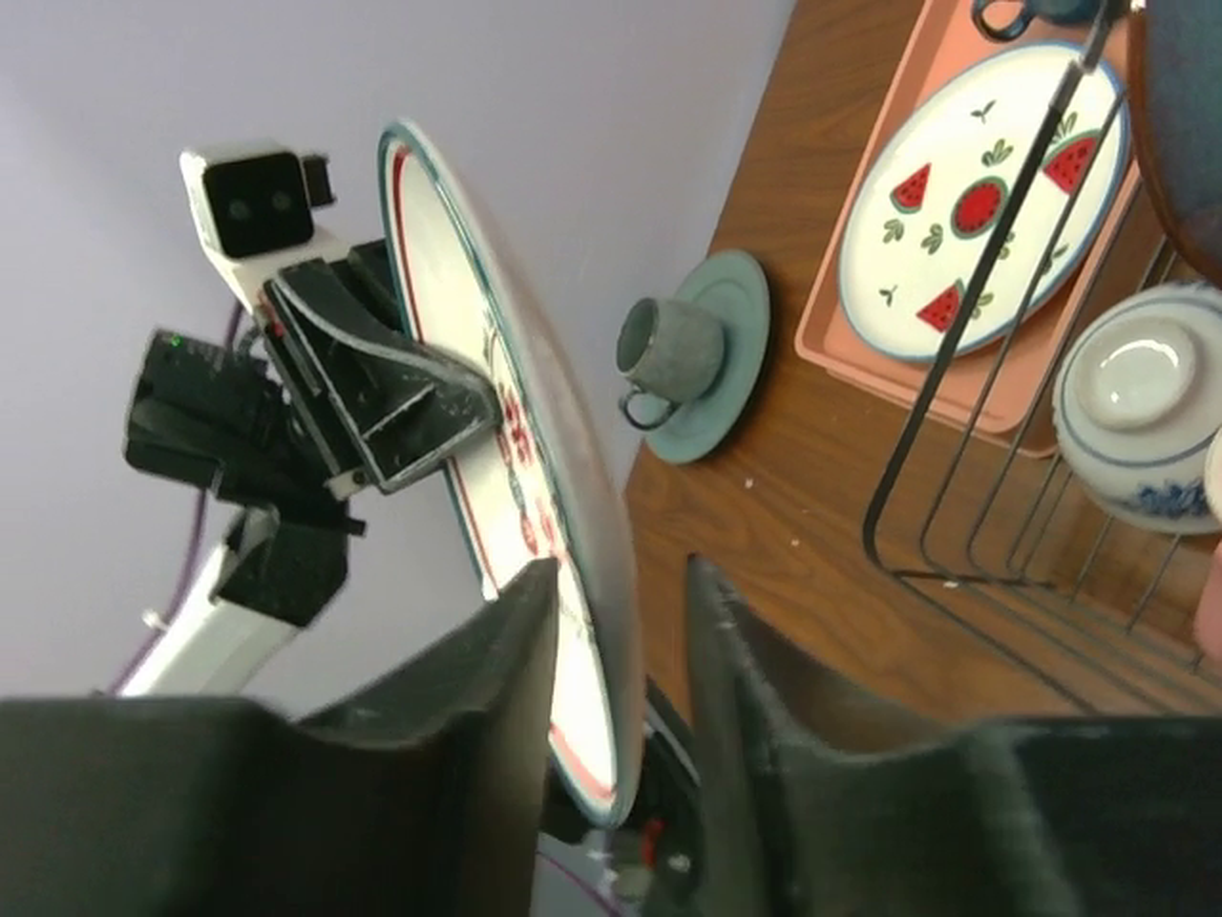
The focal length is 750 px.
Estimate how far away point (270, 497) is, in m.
0.38
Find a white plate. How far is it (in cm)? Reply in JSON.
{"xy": [919, 230], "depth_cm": 51.6}
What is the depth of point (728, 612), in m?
0.11
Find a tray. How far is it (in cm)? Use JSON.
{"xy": [944, 46], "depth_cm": 54.6}
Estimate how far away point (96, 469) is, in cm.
70.7
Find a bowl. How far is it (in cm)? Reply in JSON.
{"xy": [1138, 381], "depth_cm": 31.1}
